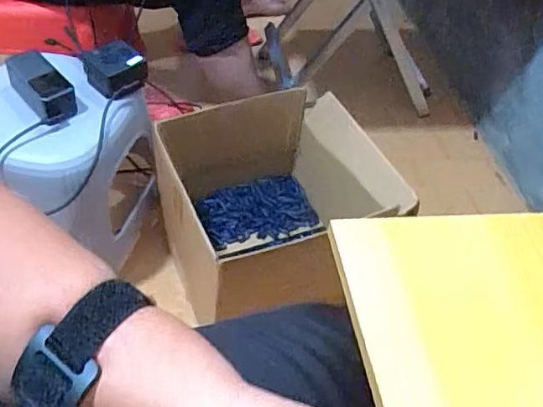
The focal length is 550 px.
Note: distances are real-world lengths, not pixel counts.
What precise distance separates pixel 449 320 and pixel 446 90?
3.213 feet

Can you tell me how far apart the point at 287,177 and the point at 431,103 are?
432 millimetres

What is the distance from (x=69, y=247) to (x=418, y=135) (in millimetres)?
1096

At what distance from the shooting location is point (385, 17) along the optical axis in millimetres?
1183

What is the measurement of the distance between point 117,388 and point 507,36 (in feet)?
3.935

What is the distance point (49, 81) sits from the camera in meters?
0.763

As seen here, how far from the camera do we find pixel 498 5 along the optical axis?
1.149 meters

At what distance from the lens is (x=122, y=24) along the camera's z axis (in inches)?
43.08

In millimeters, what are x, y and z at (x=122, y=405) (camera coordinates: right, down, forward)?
(-61, 79, 230)

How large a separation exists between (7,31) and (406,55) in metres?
0.859

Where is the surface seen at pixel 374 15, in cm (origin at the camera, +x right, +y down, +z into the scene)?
(21.9, -40.7, 117.9)

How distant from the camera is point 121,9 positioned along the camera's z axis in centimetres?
106.2

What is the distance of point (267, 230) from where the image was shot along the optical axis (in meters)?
1.031

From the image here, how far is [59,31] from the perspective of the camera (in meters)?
0.947

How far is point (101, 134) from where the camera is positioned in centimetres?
77.2

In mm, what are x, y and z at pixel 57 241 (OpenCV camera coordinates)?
(-105, 18, 265)

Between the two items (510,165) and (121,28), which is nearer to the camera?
(121,28)

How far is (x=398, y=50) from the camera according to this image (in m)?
1.246

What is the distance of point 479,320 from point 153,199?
0.699 m
